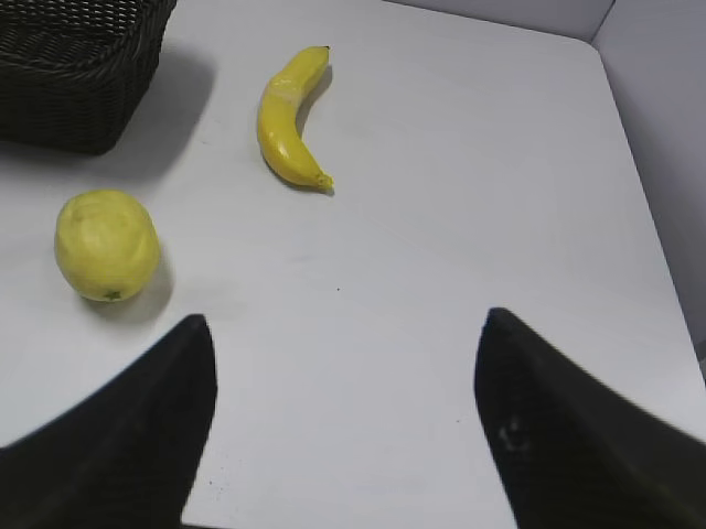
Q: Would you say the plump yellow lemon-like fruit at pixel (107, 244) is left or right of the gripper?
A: Pretty sure it's left.
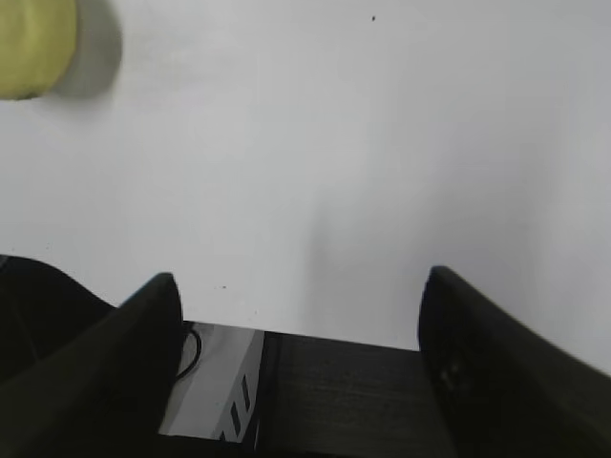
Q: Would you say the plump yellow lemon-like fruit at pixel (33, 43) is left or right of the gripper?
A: Pretty sure it's left.
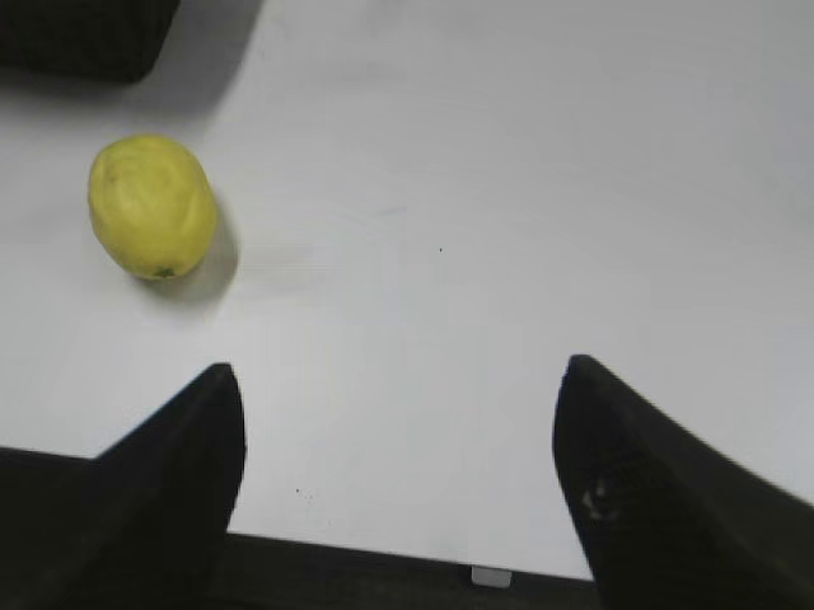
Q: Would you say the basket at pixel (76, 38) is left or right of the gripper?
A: Pretty sure it's left.
